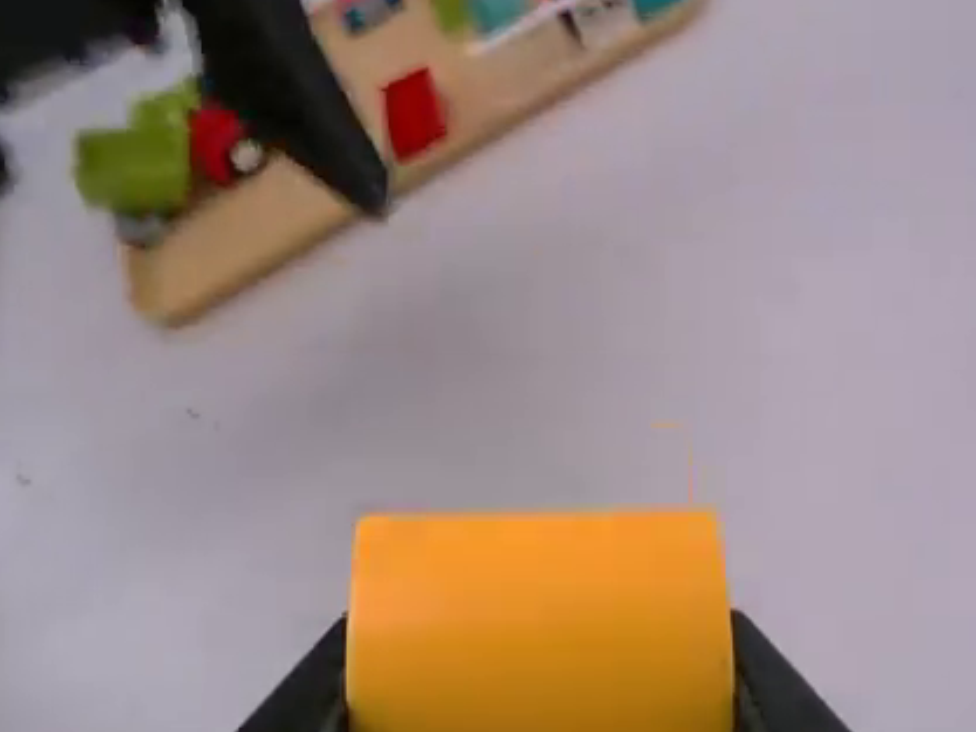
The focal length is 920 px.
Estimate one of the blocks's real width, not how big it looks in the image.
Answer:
34 millimetres
